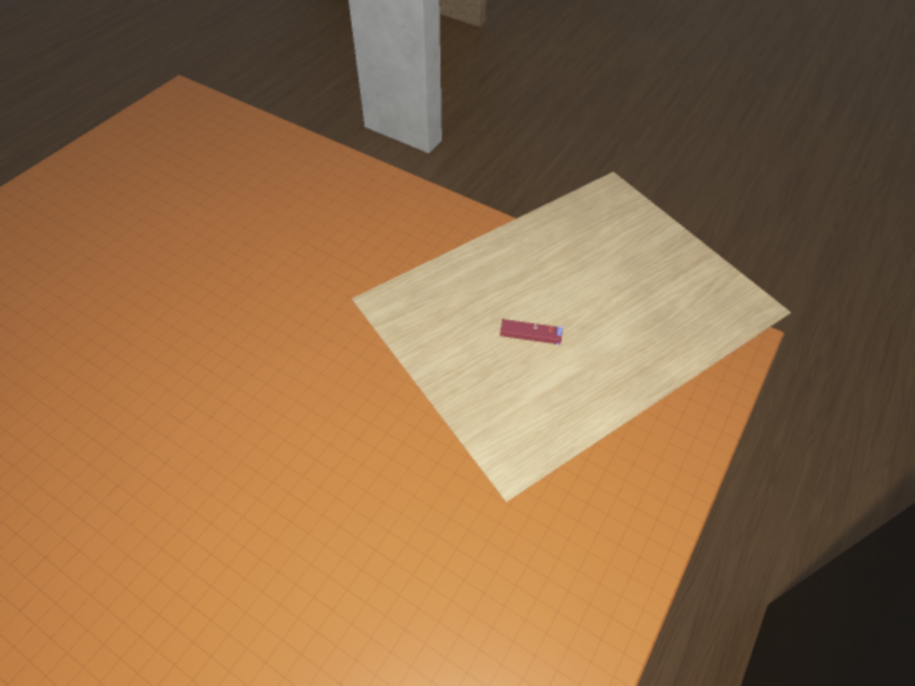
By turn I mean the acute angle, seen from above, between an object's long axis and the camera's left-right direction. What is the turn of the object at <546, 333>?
10 deg.
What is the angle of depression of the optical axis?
54 deg.
